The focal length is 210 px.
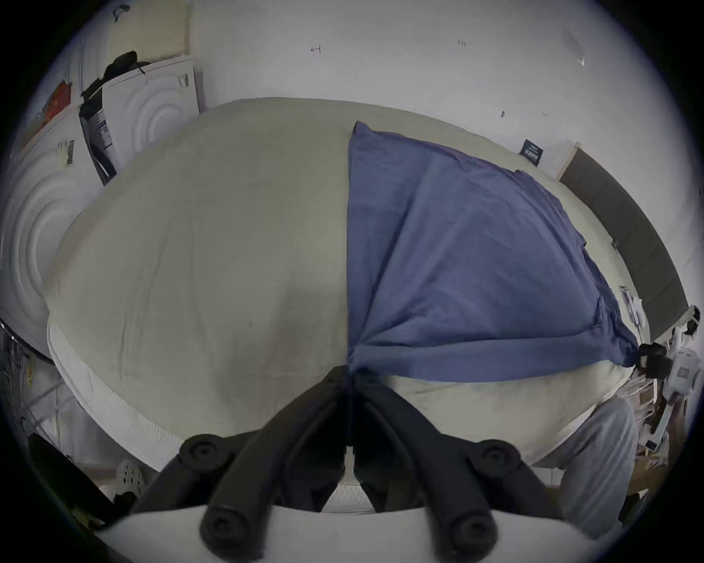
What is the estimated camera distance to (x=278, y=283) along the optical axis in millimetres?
163

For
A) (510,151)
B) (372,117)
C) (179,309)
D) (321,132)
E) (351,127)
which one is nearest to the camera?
(179,309)

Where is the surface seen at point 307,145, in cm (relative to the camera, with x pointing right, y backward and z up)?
(-8.1, -31.1, 24.2)

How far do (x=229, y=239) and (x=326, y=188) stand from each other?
0.129m

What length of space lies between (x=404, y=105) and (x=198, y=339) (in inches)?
45.17

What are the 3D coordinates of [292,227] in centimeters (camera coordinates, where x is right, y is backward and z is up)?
(-5.9, -19.5, 5.4)

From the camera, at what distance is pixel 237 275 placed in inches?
6.33

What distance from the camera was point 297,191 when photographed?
0.748 feet

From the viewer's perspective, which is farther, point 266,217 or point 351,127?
point 351,127

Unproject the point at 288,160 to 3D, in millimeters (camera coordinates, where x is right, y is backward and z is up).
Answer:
(-98, -272, 186)

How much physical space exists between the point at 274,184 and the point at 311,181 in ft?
0.157

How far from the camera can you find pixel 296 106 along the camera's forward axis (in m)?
0.534

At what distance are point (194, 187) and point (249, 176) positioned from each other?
0.088 meters

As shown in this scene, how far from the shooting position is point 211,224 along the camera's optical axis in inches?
7.39

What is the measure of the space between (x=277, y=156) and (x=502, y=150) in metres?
1.016

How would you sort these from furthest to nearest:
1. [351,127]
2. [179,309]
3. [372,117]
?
1. [372,117]
2. [351,127]
3. [179,309]

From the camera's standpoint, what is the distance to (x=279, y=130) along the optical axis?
1.167 ft

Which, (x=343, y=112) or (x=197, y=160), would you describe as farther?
(x=343, y=112)

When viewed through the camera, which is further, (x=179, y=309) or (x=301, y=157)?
(x=301, y=157)

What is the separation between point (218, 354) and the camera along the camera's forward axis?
128 mm

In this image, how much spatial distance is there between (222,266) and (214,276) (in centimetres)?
1.2

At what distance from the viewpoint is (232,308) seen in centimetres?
14.7

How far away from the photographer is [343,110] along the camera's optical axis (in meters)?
0.539
